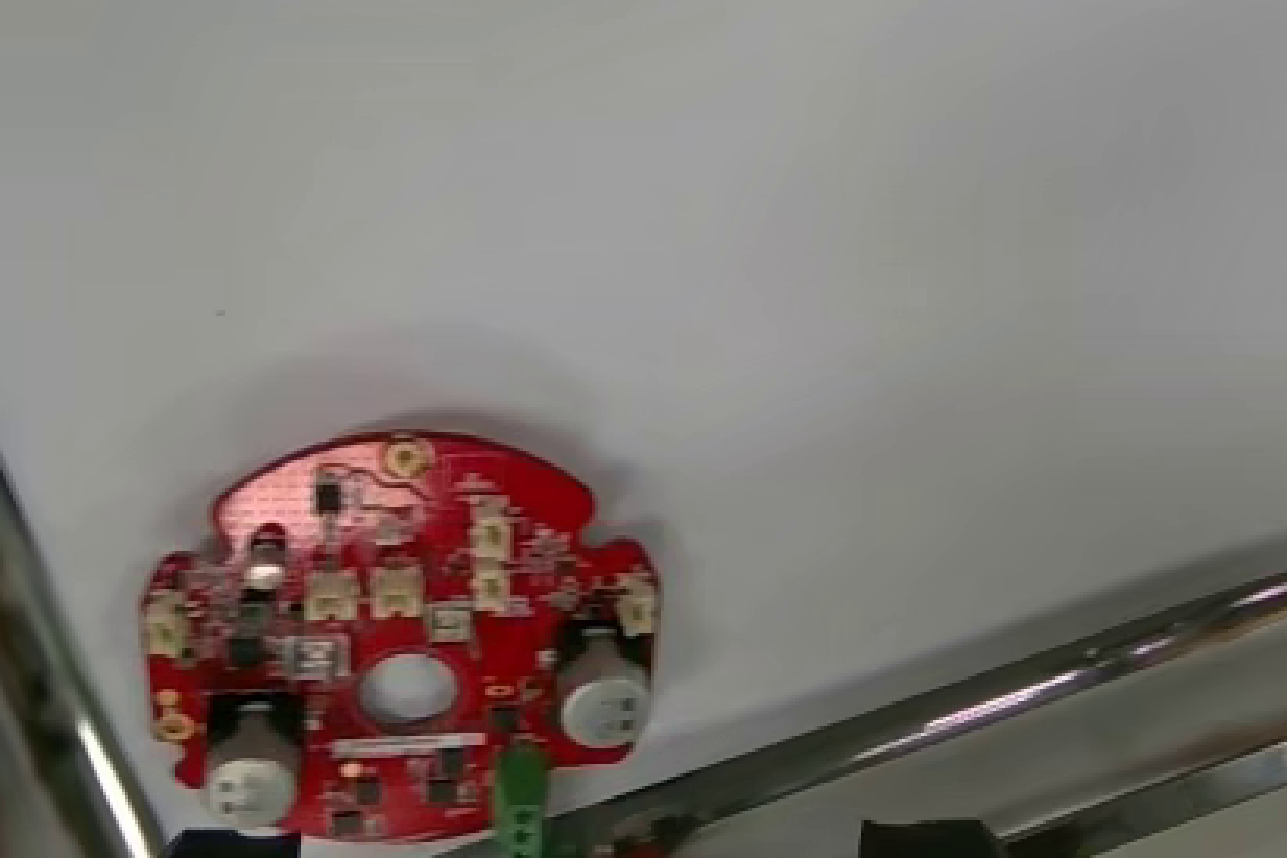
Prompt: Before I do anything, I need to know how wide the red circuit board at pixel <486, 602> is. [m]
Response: 0.089 meters

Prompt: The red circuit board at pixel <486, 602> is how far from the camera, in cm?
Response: 21.5 centimeters

